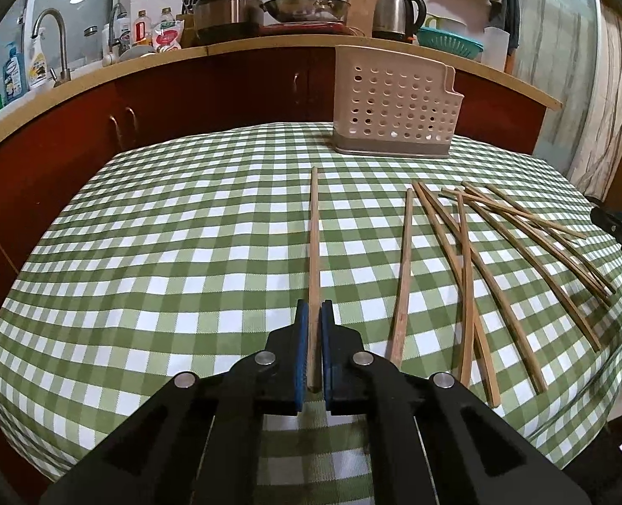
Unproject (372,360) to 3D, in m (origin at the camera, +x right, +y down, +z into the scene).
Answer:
(0.019, 0.033, 0.073)

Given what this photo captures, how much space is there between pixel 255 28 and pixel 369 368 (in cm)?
110.9

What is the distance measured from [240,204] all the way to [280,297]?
0.113 m

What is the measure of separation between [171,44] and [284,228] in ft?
3.519

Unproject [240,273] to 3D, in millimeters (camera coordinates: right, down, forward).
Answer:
(-48, 15, 172)

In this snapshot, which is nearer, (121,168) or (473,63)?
(121,168)

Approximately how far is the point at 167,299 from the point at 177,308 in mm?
11

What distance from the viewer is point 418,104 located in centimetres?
27.3

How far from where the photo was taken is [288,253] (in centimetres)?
18.8

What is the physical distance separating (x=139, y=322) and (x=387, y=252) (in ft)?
0.601

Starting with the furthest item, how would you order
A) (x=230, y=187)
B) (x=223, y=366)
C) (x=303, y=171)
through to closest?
(x=303, y=171) > (x=230, y=187) > (x=223, y=366)

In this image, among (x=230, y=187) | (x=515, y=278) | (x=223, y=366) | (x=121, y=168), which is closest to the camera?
(x=223, y=366)

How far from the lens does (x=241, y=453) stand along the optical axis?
3.9 cm

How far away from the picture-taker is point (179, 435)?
42 millimetres

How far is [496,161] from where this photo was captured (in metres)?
0.363

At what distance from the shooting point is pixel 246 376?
0.213 feet

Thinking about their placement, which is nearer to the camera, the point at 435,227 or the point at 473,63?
the point at 435,227

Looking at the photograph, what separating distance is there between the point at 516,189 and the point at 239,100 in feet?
2.648

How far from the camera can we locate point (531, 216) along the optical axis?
22.8cm

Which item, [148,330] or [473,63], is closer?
[148,330]

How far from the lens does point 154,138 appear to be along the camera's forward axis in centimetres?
55.9

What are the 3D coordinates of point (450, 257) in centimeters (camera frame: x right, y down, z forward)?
(10.9, 0.4, 18.0)

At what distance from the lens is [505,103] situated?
478 millimetres
